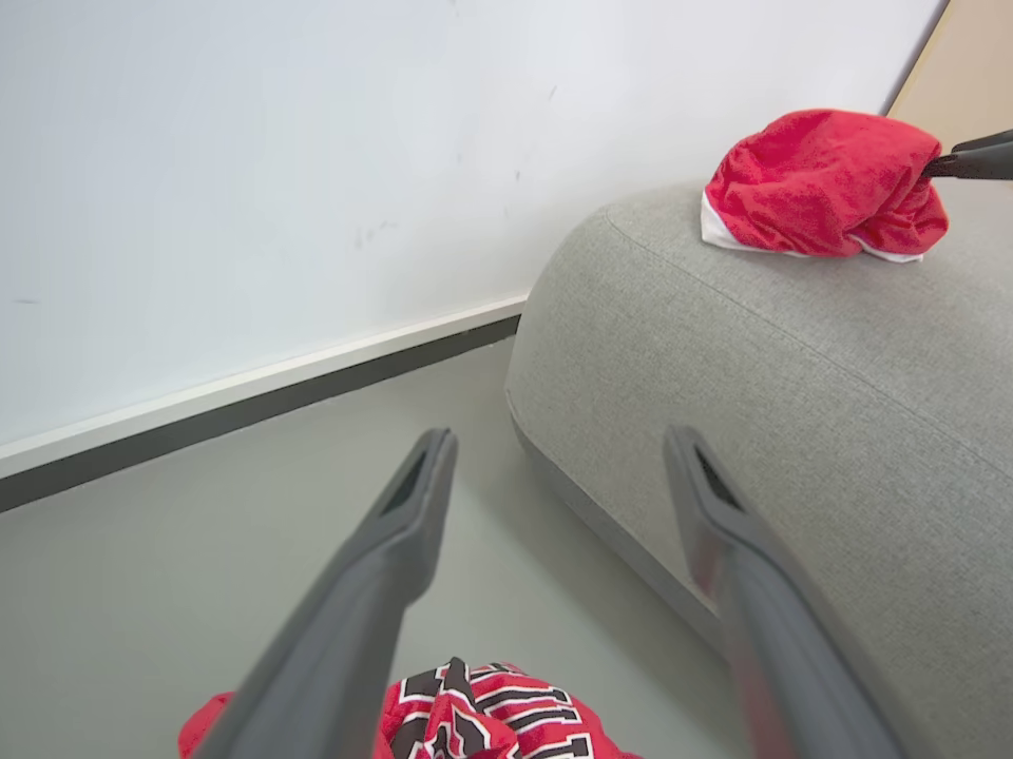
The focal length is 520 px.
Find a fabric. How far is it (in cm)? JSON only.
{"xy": [822, 193], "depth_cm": 33.1}
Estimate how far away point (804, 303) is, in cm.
34.8
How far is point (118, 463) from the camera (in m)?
0.490
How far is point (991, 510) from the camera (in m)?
0.277
